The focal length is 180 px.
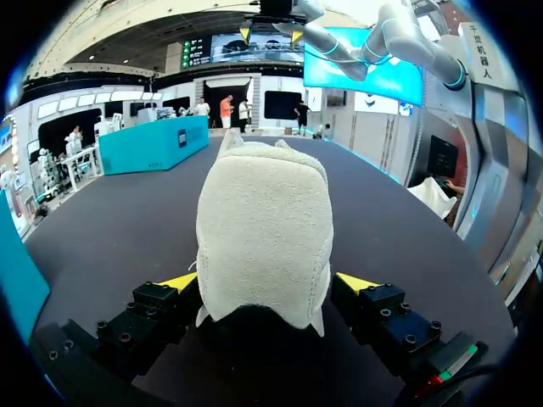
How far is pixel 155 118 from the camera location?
458.2 cm

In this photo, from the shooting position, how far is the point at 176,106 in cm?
468.5

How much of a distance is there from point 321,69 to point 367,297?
169.3 cm

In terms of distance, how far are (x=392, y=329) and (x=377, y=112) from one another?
4384 millimetres

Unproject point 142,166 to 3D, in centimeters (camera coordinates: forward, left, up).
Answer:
(41.0, 36.5, 11.8)

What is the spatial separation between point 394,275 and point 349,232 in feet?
0.281

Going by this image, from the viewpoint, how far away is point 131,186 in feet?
1.087

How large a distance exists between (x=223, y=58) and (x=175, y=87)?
6.494 feet

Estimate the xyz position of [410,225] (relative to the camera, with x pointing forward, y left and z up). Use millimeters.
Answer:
(236, -239, -30)

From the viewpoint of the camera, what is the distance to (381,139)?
10.360ft

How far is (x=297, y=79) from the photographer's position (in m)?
4.924

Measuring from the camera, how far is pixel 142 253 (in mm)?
163

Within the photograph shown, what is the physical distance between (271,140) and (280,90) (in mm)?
5579

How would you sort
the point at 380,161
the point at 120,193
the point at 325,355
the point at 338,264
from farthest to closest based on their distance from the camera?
the point at 380,161
the point at 120,193
the point at 338,264
the point at 325,355

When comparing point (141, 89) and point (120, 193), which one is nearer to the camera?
point (120, 193)

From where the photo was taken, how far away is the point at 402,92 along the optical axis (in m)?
0.870

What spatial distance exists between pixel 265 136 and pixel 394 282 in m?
0.936

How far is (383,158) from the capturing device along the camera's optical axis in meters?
3.181

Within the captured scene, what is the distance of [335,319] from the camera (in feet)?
0.382

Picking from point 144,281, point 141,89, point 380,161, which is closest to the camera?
point 144,281

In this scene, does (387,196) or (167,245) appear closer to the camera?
(167,245)

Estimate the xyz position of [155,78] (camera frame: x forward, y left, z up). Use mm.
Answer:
(4249, 4160, 4720)

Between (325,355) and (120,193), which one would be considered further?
(120,193)
